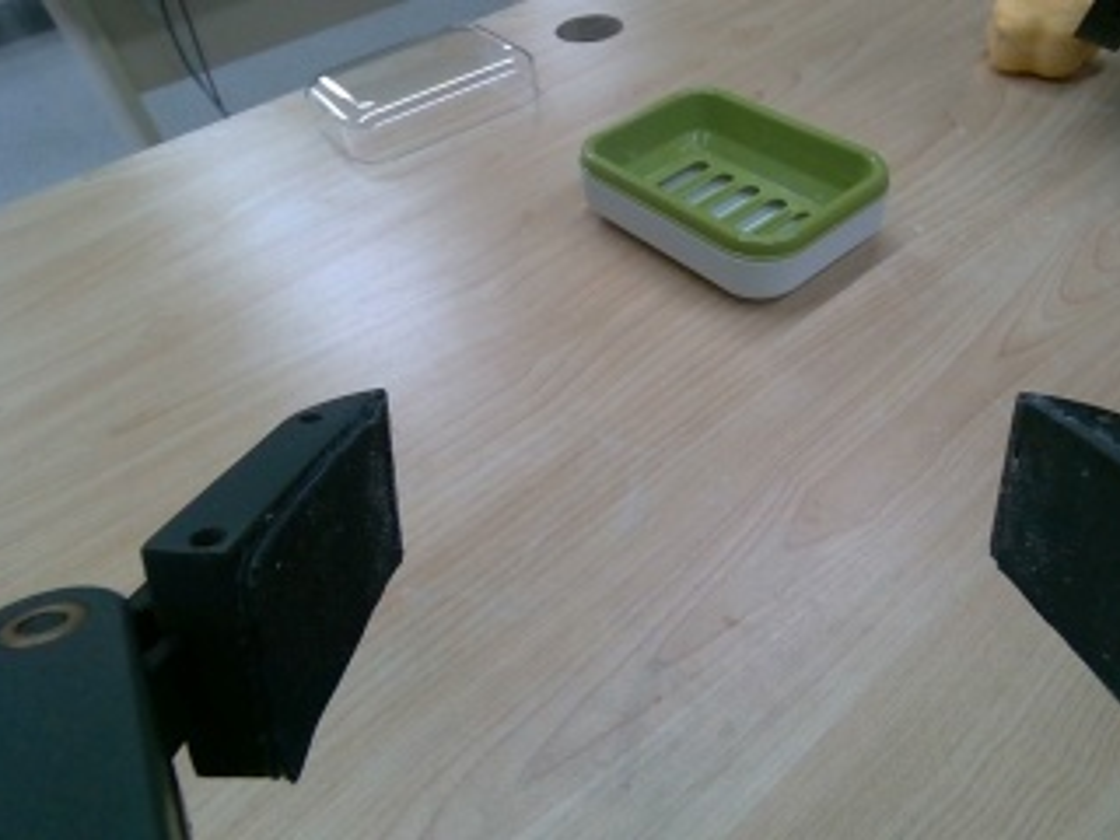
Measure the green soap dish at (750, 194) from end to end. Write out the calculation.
True size ≈ 14.1 cm
Opposite edges: (592, 136), (858, 244)
Size in the image = √((858 − 592)² + (244 − 136)²) = 287 px
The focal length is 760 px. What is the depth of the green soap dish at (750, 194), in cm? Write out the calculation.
Depth = focal length × true size ÷ size in the image = 760 × 14.1 ÷ 287 = 37.3 cm
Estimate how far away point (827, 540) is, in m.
0.258
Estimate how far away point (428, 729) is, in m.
0.227
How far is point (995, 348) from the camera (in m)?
0.310
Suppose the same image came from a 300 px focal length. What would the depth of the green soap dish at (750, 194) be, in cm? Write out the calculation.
Depth = focal length × true size ÷ size in the image = 300 × 14.1 ÷ 287 = 14.7 cm
